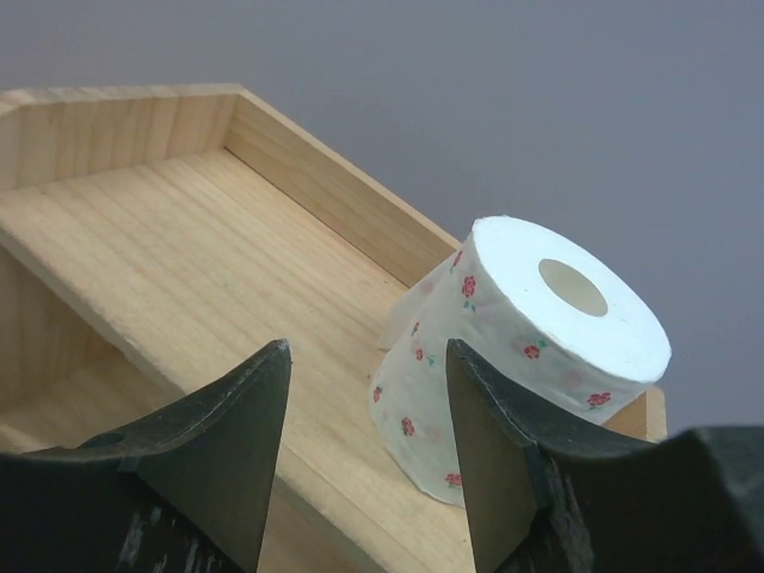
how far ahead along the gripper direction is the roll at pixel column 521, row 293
4.1 cm

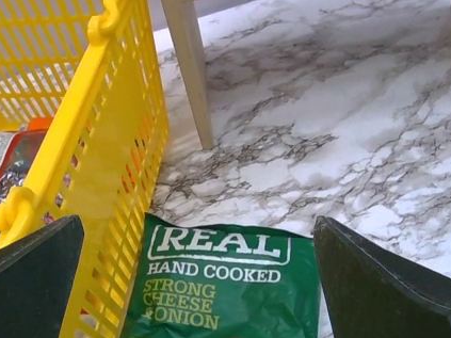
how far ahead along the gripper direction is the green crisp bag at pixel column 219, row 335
4.0 cm

